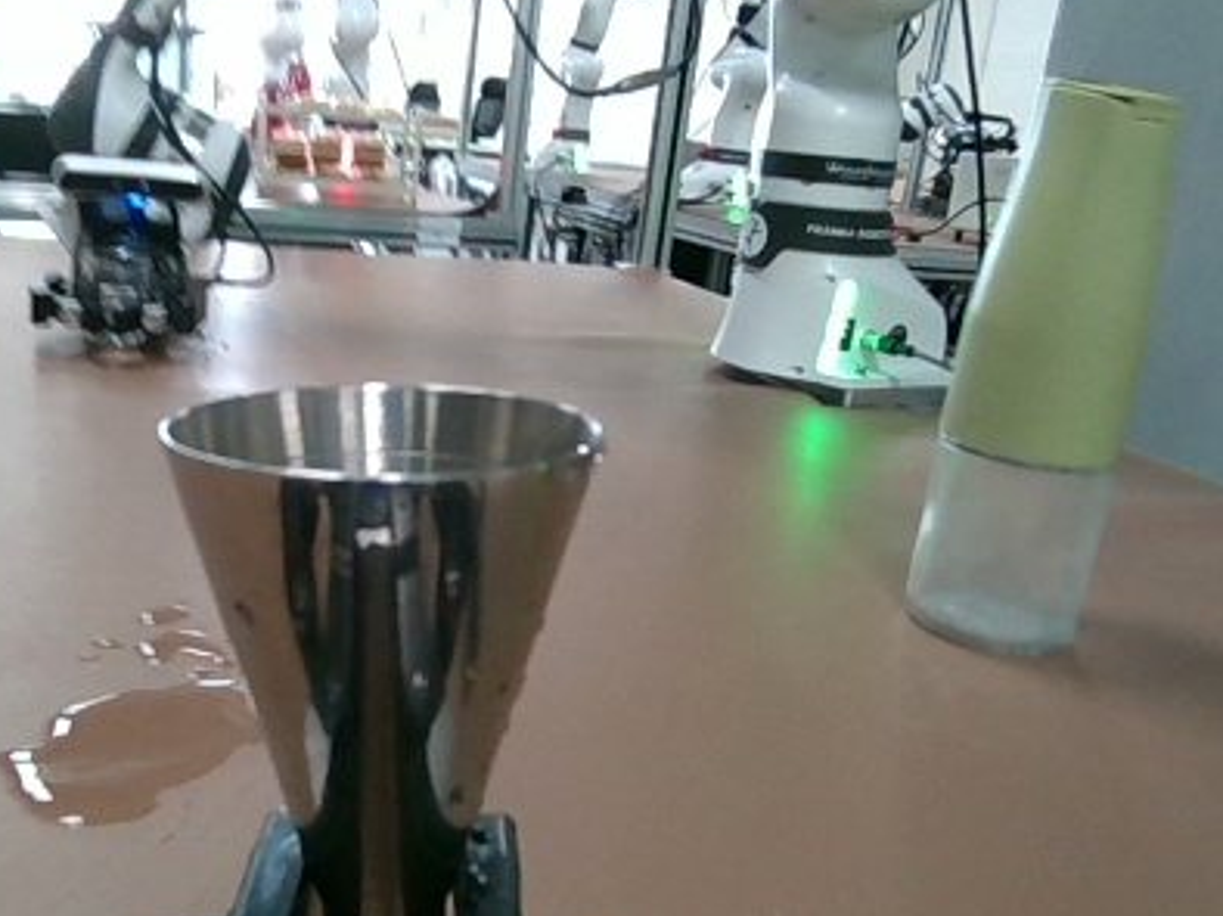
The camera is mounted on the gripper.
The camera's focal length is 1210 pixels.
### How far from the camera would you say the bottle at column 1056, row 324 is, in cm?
47.9 cm.

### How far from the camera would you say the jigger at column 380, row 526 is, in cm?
11.5 cm.

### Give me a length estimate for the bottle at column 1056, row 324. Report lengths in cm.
I'd say 23.2 cm.

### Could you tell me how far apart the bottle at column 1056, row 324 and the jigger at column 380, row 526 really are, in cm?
About 44.3 cm, straight-line.

